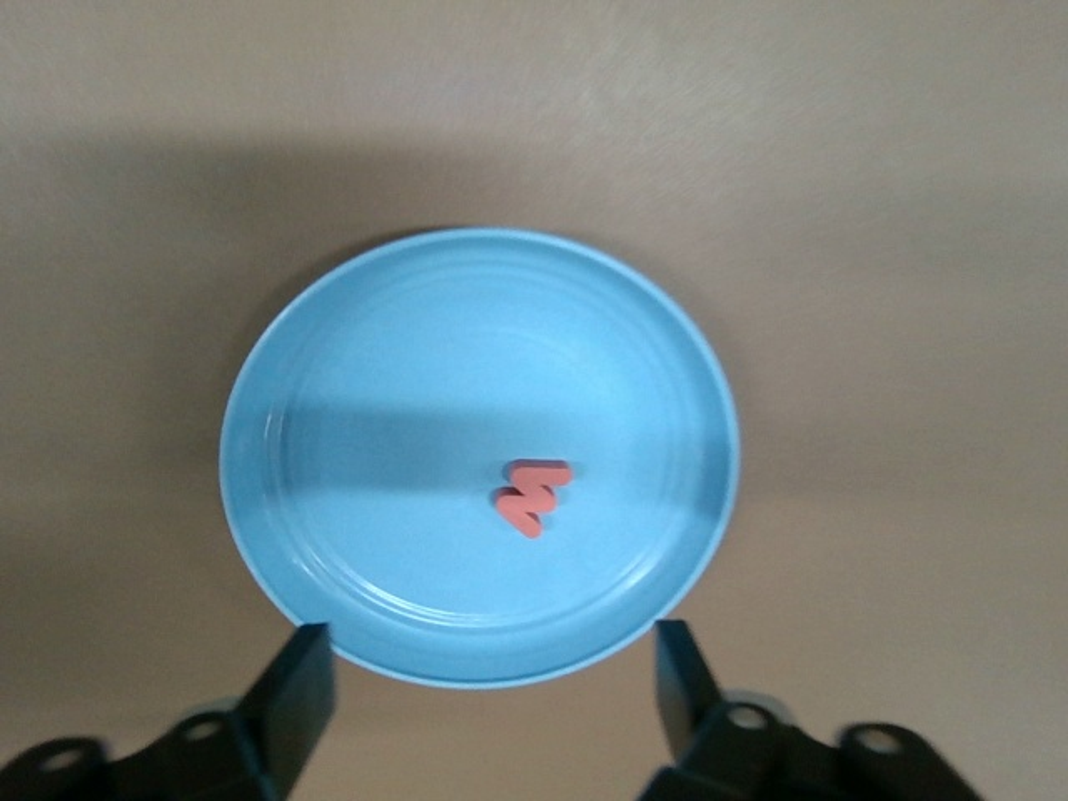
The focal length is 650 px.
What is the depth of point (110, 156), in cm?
21.7
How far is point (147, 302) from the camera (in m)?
0.235
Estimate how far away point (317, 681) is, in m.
0.142
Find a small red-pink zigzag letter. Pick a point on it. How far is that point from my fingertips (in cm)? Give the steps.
Where the fingertips would meet: pixel (495, 638), depth ~ 16.4 cm
Small red-pink zigzag letter: pixel (531, 494), depth ~ 26.4 cm
Forward = object depth - fingertip depth = 26.4 - 16.4 = 10.0 cm
Right of the fingertips ~ 0.8 cm
Down from the fingertips ~ -2.2 cm
Straight-line distance = sqrt(forward**2 + right**2 + down**2) = sqrt(10.0**2 + 0.8**2 + (-2.2)**2) = 10.3 cm
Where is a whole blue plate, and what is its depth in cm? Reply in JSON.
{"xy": [481, 454], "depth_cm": 26.0}
